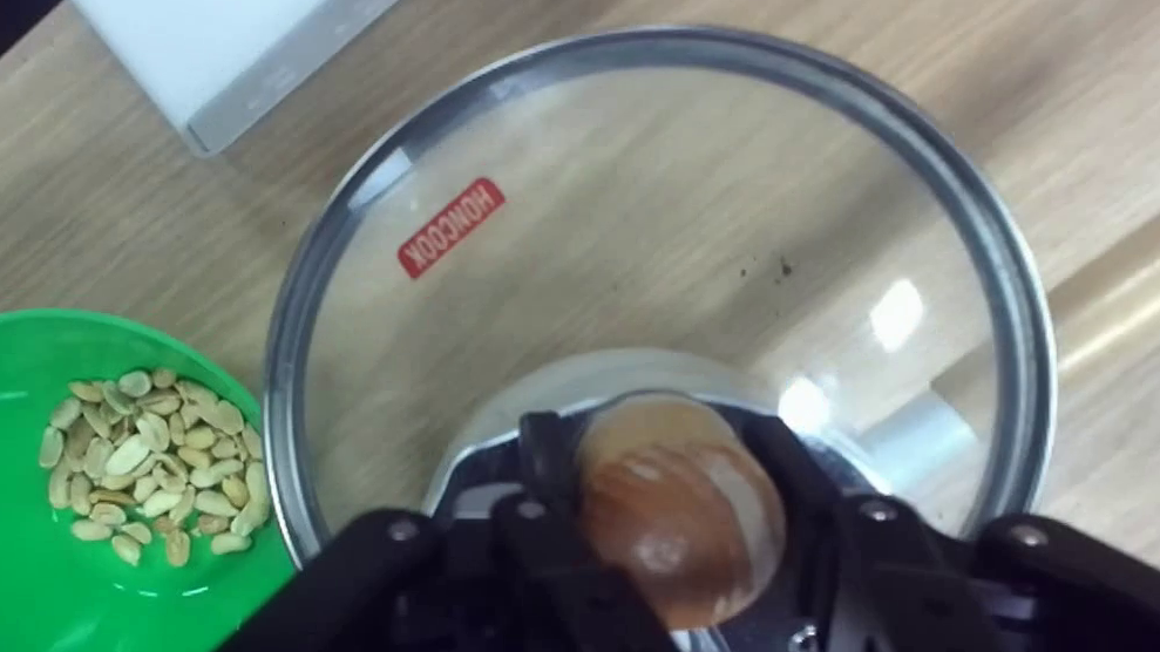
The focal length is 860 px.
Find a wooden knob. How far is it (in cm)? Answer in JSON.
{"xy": [684, 516], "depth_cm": 12.8}
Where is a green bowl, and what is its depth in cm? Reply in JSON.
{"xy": [38, 639], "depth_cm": 30.7}
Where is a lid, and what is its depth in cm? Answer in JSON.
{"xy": [725, 264], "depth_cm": 29.6}
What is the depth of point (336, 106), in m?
0.304
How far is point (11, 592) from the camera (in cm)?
31.0
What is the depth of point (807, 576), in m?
0.139
